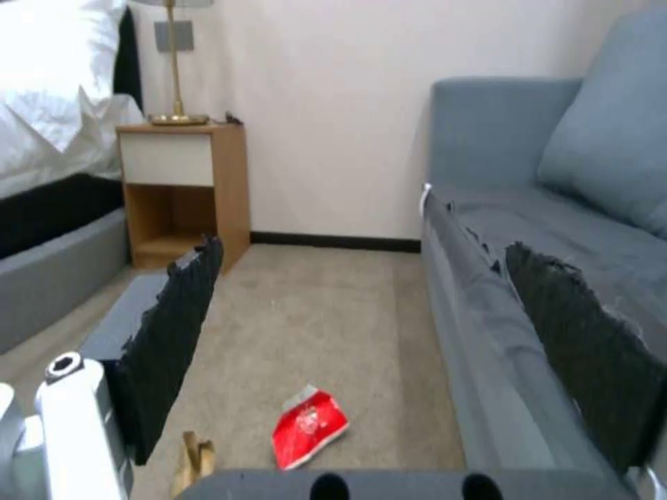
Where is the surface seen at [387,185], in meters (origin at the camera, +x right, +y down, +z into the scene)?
(0.240, -0.221, 1.529)

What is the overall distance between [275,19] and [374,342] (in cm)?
112.1

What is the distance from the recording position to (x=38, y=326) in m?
1.007

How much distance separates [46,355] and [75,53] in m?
0.895

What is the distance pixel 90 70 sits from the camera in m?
1.314

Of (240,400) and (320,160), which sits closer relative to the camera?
(240,400)

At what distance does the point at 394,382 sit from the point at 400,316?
28.5cm

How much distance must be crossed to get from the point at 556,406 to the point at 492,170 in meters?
1.085

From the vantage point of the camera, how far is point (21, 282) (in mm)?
949

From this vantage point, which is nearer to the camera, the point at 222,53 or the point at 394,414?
the point at 394,414

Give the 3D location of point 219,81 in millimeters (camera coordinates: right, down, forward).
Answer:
(-526, -584, 1544)

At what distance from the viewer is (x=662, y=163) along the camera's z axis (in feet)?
2.365

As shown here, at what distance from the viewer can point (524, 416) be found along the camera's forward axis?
351 millimetres

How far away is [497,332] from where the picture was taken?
17.34 inches

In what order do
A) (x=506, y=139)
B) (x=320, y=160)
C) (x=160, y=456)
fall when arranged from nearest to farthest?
(x=160, y=456)
(x=506, y=139)
(x=320, y=160)

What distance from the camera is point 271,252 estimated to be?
5.135 feet

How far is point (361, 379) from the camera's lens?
0.867 metres

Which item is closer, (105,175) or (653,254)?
(653,254)

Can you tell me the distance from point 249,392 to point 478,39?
1.309m

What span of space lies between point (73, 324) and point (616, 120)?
5.320 feet

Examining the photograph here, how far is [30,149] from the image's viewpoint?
982mm

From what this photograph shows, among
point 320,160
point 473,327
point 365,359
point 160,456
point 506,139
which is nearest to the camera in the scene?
point 473,327

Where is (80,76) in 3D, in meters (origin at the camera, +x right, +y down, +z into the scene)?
(-0.968, -0.500, 1.274)
